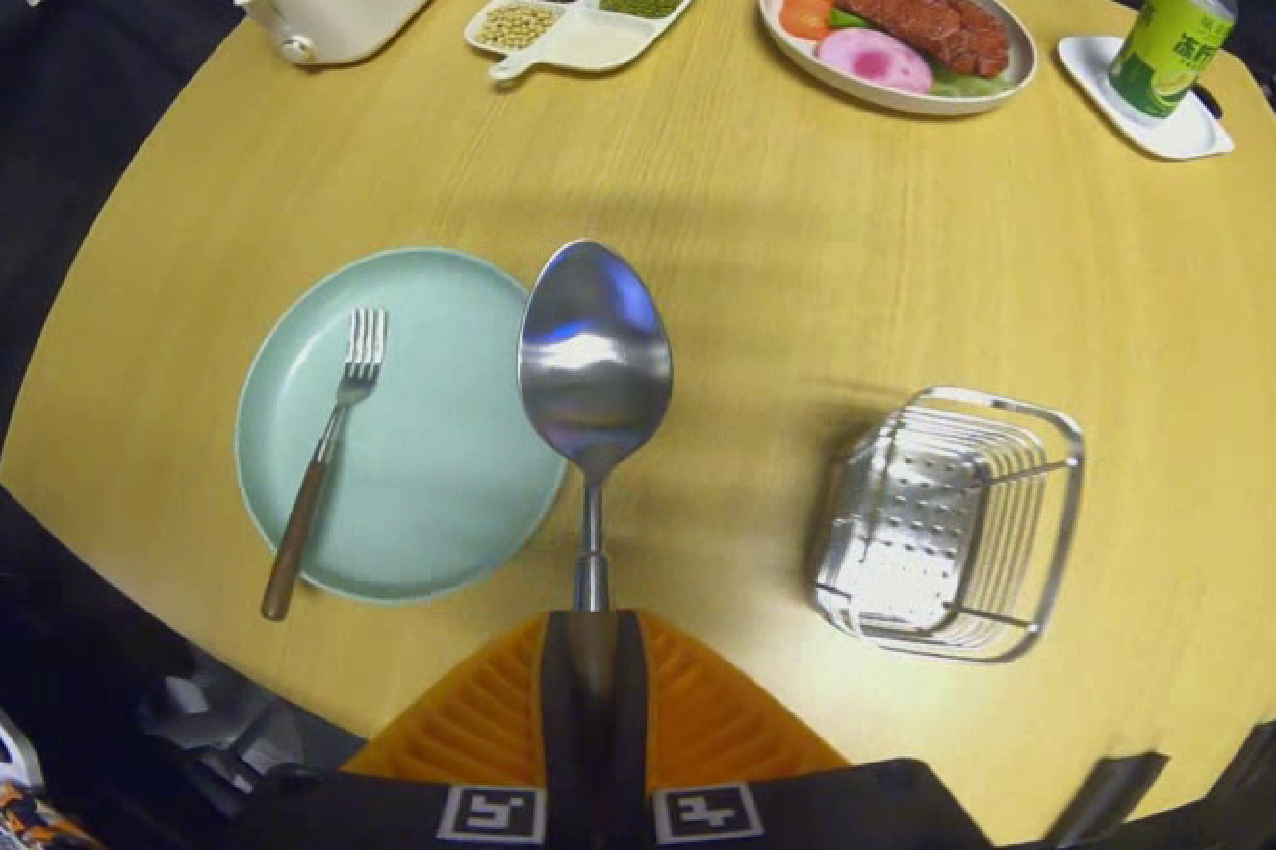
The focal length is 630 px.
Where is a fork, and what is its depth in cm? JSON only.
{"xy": [366, 327], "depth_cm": 34.5}
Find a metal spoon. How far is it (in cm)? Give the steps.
Pixel: (589, 343)
Edge pixels: (534, 425), (659, 425)
Size in pixels = 659 − 534 = 125 px
True size ≈ 3.3 cm
Distance = focal length × true size / size in pixels = 630 × 3.3 / 125 = 16.6 cm
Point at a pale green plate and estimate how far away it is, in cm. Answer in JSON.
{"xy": [443, 472], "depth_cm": 31.2}
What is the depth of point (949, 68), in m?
0.319
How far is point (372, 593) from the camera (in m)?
0.280
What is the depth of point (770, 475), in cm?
28.4
